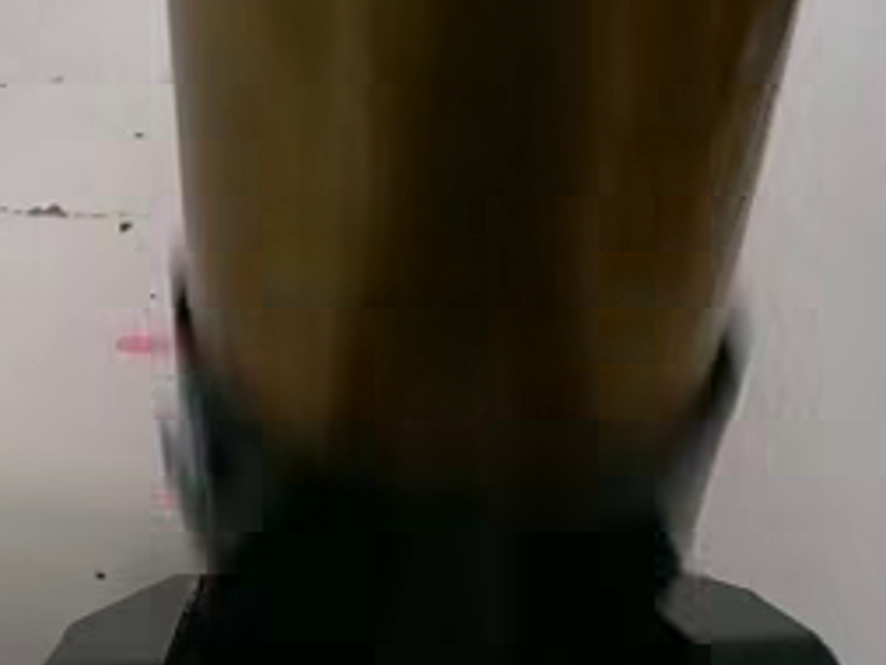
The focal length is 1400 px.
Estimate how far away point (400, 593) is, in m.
0.08
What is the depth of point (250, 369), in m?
0.07
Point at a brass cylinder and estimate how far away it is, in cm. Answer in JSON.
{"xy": [407, 320], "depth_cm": 6.5}
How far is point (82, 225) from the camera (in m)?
0.15
